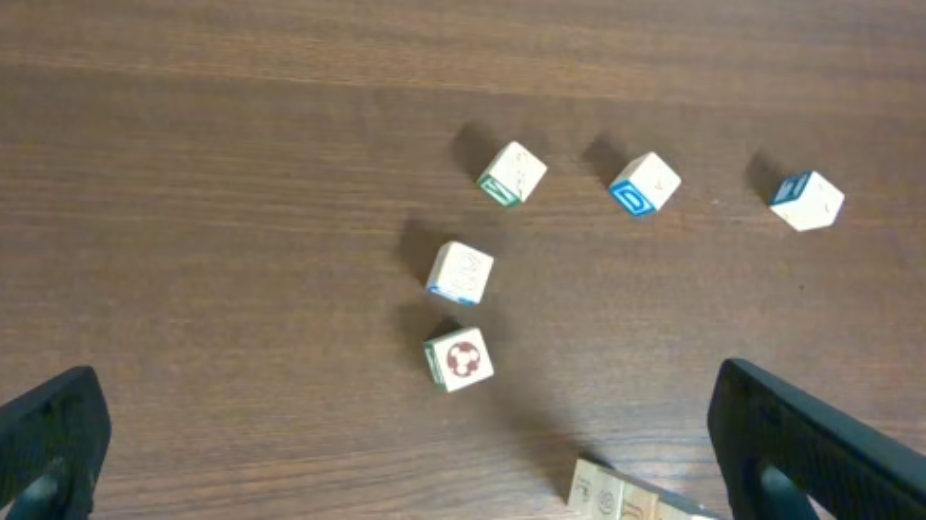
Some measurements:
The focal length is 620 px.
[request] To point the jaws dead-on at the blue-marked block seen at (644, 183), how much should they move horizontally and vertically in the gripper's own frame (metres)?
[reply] 0.160 right, 0.118 down
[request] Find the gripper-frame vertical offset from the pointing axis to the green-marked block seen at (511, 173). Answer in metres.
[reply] 0.104 down
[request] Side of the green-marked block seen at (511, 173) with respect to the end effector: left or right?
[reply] right
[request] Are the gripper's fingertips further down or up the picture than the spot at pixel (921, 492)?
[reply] up
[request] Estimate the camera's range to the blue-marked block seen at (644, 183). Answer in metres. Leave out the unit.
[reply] 0.427
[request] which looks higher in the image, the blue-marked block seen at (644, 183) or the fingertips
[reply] the blue-marked block seen at (644, 183)
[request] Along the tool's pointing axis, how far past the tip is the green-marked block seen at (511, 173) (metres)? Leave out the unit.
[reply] 0.298
